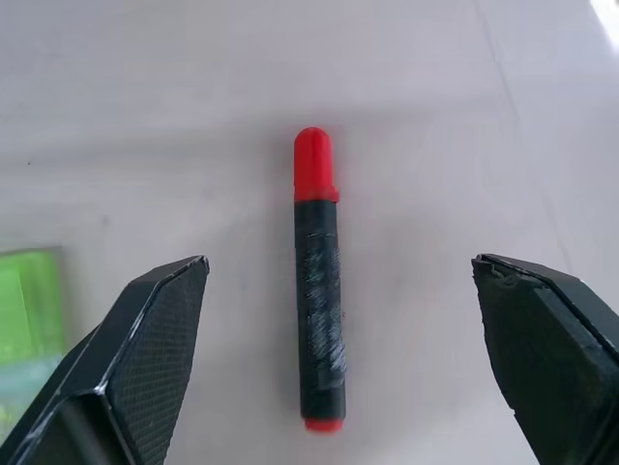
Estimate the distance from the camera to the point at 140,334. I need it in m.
About 0.064 metres.
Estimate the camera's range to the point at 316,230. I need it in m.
About 0.161 metres.
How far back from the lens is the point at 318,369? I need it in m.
About 0.149 metres.
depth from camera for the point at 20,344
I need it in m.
About 0.130 metres.
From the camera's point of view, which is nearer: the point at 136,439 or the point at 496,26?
The point at 136,439.
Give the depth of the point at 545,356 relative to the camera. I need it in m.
About 0.068 metres.
